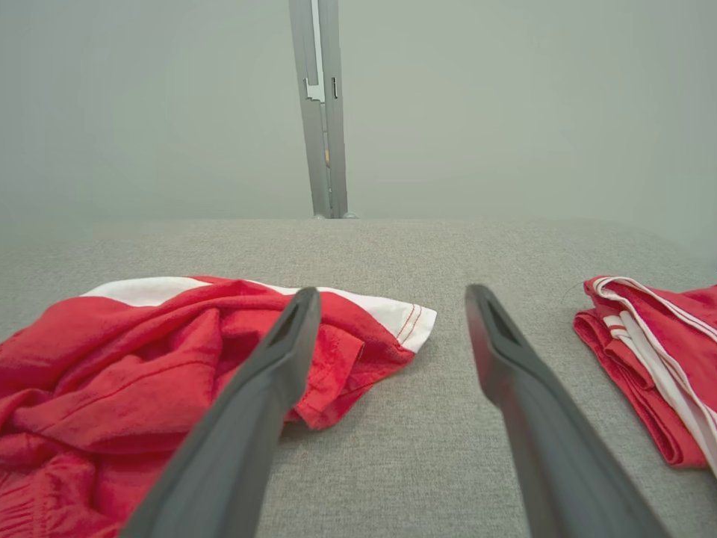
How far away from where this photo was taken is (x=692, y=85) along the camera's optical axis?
639mm

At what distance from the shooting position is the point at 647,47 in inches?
24.12

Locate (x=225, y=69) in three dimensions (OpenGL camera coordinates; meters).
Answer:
(-0.234, 0.352, -0.650)

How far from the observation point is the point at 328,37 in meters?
0.627

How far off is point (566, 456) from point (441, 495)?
147 millimetres

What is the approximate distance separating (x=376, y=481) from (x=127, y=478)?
0.116 meters

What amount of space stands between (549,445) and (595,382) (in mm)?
213

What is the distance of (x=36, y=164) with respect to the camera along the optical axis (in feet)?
2.456

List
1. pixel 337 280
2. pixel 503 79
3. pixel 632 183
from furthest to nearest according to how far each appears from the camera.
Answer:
pixel 632 183 > pixel 503 79 > pixel 337 280

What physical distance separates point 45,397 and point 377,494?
0.554 feet

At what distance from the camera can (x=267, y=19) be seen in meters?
0.608

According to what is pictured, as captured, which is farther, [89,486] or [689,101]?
[689,101]

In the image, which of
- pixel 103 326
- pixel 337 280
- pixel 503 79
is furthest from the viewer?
pixel 503 79

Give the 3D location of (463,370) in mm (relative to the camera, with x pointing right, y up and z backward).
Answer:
(70, -68, -240)

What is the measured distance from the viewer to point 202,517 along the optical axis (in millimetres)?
54

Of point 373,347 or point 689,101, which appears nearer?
point 373,347

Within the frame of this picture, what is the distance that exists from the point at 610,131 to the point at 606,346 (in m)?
0.649

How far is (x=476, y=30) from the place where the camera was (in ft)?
2.010

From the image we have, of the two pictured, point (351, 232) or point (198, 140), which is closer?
point (351, 232)

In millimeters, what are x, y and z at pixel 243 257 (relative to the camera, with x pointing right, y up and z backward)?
(-115, 11, -373)

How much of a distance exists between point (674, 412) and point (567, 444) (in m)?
0.211

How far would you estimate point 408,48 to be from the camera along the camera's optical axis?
631mm

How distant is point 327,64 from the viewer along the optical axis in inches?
25.50
